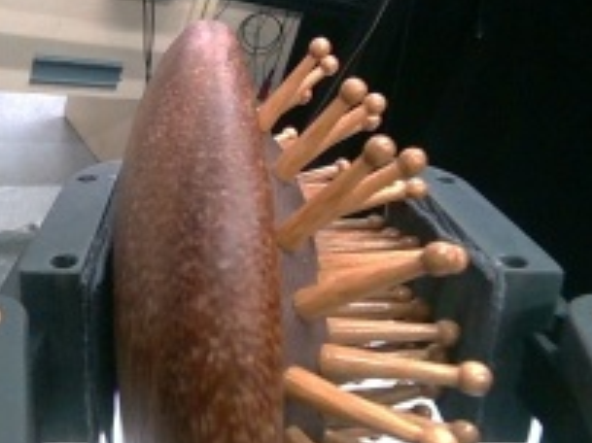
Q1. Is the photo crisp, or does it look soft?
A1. It looks somewhat soft and grainy, with fine details blurred.

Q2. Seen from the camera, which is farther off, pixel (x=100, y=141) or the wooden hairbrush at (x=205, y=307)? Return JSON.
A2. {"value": "pixel (x=100, y=141)"}

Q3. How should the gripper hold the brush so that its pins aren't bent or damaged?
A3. Grip it by its solid wooden body and avoid pressing hard on the pins.

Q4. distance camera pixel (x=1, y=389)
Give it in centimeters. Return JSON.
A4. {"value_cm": 5.8}

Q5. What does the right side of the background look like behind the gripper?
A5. Mostly dark, nearly black

